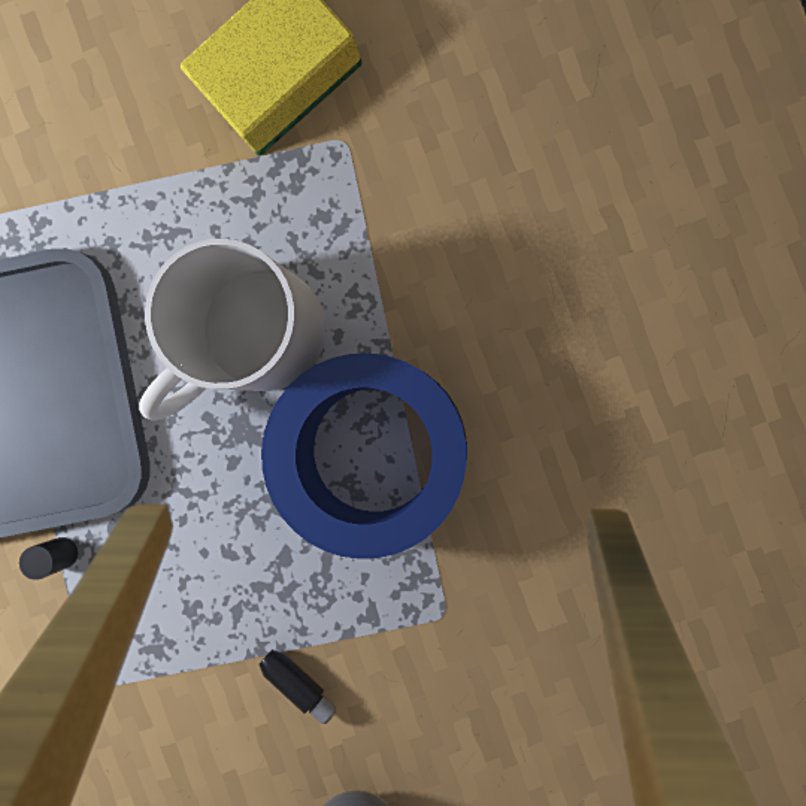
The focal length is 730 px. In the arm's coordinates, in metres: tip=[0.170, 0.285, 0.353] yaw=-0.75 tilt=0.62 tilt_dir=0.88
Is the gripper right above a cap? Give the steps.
Cap: pixel (48, 558)
Where the gripper would land, going straight down: (445, 433)
Offset right in the image: about -0.233 m
Offset up in the image: about -0.077 m
Image right, in the arm's axes = (cos(yaw), sin(yaw)) = (cos(-0.75), sin(-0.75)) = (0.732, -0.682)
Image up, in the arm's axes = (-sin(yaw), cos(yaw)) = (0.682, 0.732)
Move = offset right * image right + offset up * image up = -0.233 * (0.732, -0.682) + (-0.077) * (0.682, 0.732) = (-0.223, 0.103) m
Goal = tip + move = (0.170, 0.285) + (-0.223, 0.103) = (-0.053, 0.388) m
Length of the move = sqrt((-0.223)^2 + 0.103^2) = 0.246 m
Lined up (within 0.02 m)? 0.246 >= 0.02, so no
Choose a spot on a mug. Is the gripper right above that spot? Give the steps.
Mug: pixel (227, 324)
Where the gripper would land, going straight down: (445, 433)
Offset right in the image: about -0.137 m
Offset up in the image: about 0.064 m
Image right, in the arm's axes = (cos(yaw), sin(yaw)) = (cos(-0.75), sin(-0.75)) = (0.732, -0.682)
Image up, in the arm's axes = (-sin(yaw), cos(yaw)) = (0.682, 0.732)
Move = offset right * image right + offset up * image up = -0.137 * (0.732, -0.682) + 0.064 * (0.682, 0.732) = (-0.057, 0.140) m
Goal = tip + move = (0.170, 0.285) + (-0.057, 0.140) = (0.113, 0.425) m
Length of the move = sqrt((-0.057)^2 + 0.140^2) = 0.151 m
Lined up (within 0.02 m)? 0.151 >= 0.02, so no
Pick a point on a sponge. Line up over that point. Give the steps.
Sponge: pixel (273, 66)
Where the gripper would land, going straight down: (445, 433)
Offset right in the image: about -0.101 m
Offset up in the image: about 0.208 m
Image right, in the arm's axes = (cos(yaw), sin(yaw)) = (cos(-0.75), sin(-0.75)) = (0.732, -0.682)
Image up, in the arm's axes = (-sin(yaw), cos(yaw)) = (0.682, 0.732)
Move = offset right * image right + offset up * image up = -0.101 * (0.732, -0.682) + 0.208 * (0.682, 0.732) = (0.068, 0.221) m
Goal = tip + move = (0.170, 0.285) + (0.068, 0.221) = (0.238, 0.506) m
Length of the move = sqrt(0.068^2 + 0.221^2) = 0.231 m
Lined up already (within 0.02 m)? 0.231 >= 0.02, so no
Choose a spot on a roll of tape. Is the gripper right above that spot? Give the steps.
Roll of tape: pixel (306, 484)
Where the gripper would land, going straight down: (445, 433)
Offset right in the image: about -0.079 m
Offset up in the image: about -0.030 m
Image right, in the arm's axes = (cos(yaw), sin(yaw)) = (cos(-0.75), sin(-0.75)) = (0.732, -0.682)
Image up, in the arm's axes = (-sin(yaw), cos(yaw)) = (0.682, 0.732)
Move = offset right * image right + offset up * image up = -0.079 * (0.732, -0.682) + (-0.030) * (0.682, 0.732) = (-0.078, 0.032) m
Goal = tip + move = (0.170, 0.285) + (-0.078, 0.032) = (0.092, 0.317) m
Length of the move = sqrt((-0.078)^2 + 0.032^2) = 0.084 m
Lined up (within 0.02 m)? 0.084 >= 0.02, so no
